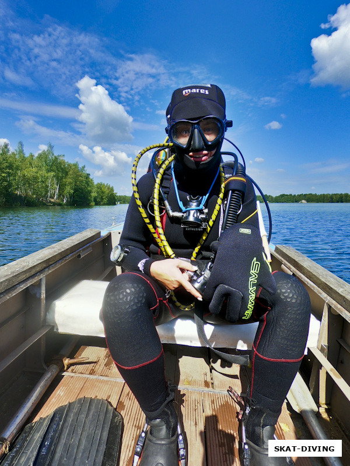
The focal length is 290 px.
Hey, which is nearer the camera, the neoprene glove at (x=238, y=272) or the boat seat at (x=172, y=331)?
=> The neoprene glove is closer to the camera.
For this image, is the camera closer to the black beanie hat or not, when compared with the surface at (x=34, y=352)? (Y/N)
=> Y
distance from camera to the surface at (x=291, y=320)? (in cm)
=> Its depth is about 68.1 centimeters.
Quick check: how far is the black beanie hat at (x=196, y=103) from the boat seat at (x=172, y=331)? (in cm)
=> roughly 71.2 centimeters
What depth does the camera see the diving mask at? (in cm)
=> Maybe 83.0 centimeters.
Can you tell how far the surface at (x=32, y=272) is from the camera? (in cm)
=> About 88.9 centimeters from the camera.
Work out how far the surface at (x=189, y=96) is from the camera's viewpoint. (in cm)
=> Estimated at 85.1 centimeters.
I want to know how far the surface at (x=32, y=272) is from the neoprene glove at (x=238, y=272). (in cm)
=> Close to 63.2 centimeters.
